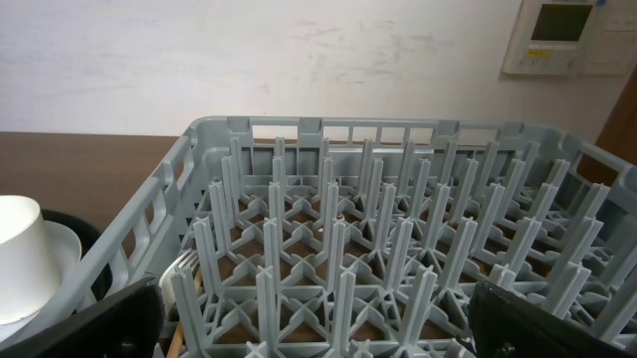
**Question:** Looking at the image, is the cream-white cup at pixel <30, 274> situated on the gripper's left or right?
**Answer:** Left

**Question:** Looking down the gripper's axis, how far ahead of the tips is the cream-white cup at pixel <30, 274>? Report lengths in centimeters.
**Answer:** About 12.2 cm

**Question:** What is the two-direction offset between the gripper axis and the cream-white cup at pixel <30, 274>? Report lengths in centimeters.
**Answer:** Left: 22.4 cm and down: 10.2 cm

